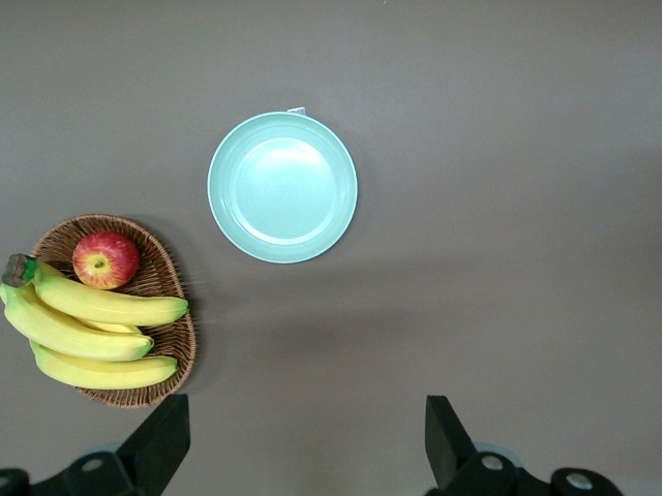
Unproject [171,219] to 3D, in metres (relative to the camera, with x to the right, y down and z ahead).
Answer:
(-0.227, -0.046, 0.556)

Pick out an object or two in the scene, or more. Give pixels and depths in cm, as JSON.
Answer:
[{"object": "mint-green plate", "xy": [281, 186], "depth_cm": 54.5}, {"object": "wicker basket", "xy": [167, 280], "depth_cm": 54.2}]

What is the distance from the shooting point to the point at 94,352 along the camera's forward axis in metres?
0.51

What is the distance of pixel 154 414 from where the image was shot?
13.1 centimetres

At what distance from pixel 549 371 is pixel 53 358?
0.69 metres

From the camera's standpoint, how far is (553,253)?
22.38 inches

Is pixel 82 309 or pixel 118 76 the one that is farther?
pixel 118 76

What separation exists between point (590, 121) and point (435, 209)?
0.24 meters

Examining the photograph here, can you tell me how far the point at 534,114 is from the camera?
0.54m

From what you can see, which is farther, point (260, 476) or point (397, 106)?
point (260, 476)

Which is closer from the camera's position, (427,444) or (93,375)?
(427,444)

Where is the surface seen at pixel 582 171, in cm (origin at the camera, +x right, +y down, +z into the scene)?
(34.4, -11.3, 55.0)

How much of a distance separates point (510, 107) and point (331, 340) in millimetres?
406

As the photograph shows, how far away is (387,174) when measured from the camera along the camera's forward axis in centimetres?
54.9

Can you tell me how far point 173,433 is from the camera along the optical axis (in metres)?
0.14

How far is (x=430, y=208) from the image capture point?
557mm

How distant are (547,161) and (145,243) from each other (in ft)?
1.83

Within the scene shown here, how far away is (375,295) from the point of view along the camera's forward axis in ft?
1.89
